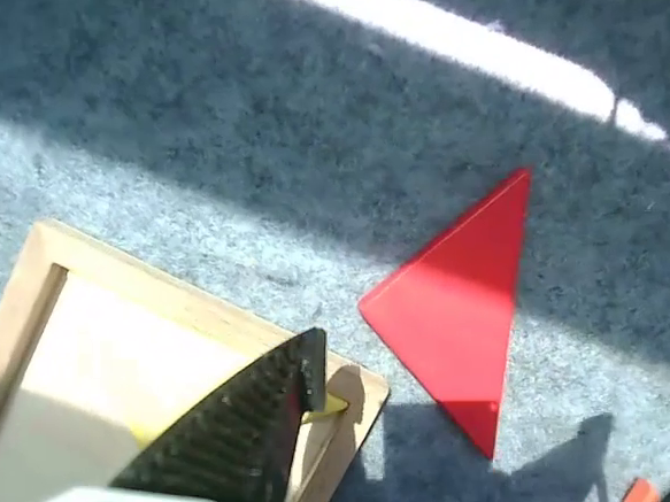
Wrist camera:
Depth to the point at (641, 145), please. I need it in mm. Estimated at 161 mm.
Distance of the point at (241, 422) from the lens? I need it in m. 0.094 m, roughly.
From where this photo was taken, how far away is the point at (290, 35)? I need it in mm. Maybe 161 mm.
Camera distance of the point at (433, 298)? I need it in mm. It's roughly 162 mm from the lens.
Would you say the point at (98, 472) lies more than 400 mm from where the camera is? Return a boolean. False
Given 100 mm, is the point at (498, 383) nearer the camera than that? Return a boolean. False
